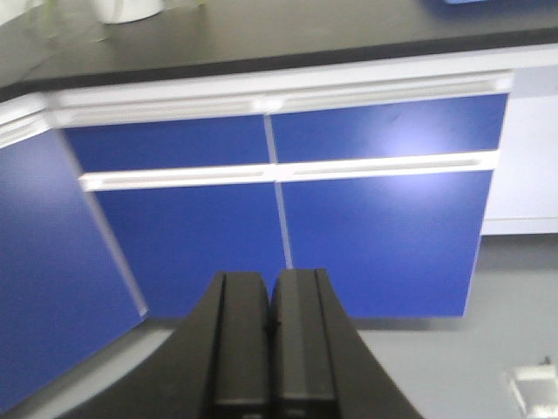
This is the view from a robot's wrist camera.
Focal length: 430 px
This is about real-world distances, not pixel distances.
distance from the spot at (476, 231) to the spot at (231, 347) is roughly 34.2 in
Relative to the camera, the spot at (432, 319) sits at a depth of 43.9 in.
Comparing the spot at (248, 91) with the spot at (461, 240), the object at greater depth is the spot at (461, 240).
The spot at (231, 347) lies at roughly 3.5 in from the camera.
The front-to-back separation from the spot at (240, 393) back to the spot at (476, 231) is 30.5 in.
